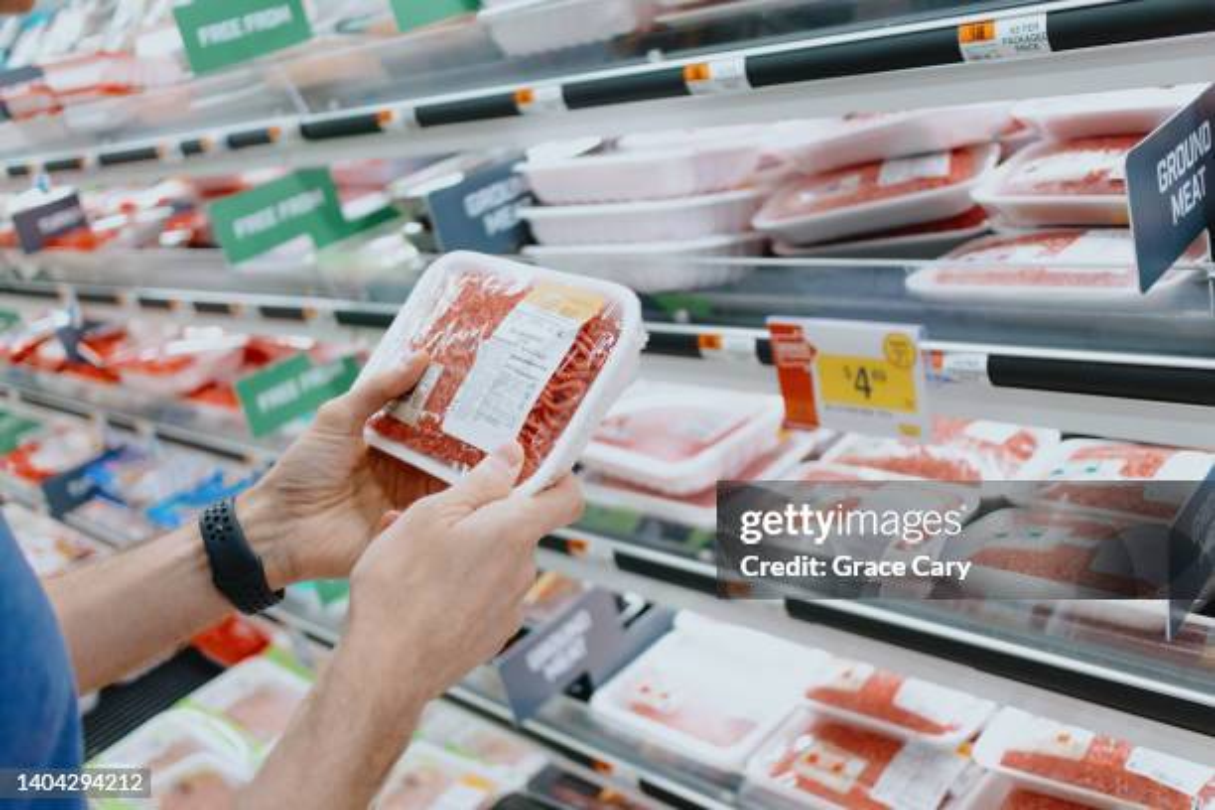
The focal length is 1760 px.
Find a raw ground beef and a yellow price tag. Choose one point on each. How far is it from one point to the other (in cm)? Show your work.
Raw ground beef: pixel (459, 356), depth ≈ 112.4 cm
Yellow price tag: pixel (866, 384), depth ≈ 113.8 cm
Gap in the image plane ≈ 26.3 cm
Depth gap = 113.8 − 112.4 = 1.4 cm
Total distance = √(gap in the image plane² + depth gap²) = √(26.3² + 1.4²) = 26.3 cm
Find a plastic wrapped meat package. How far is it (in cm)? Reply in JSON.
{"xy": [1051, 272], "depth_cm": 110.3}
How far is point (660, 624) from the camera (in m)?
1.654
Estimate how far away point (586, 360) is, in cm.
106.7
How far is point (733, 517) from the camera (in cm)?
136.2
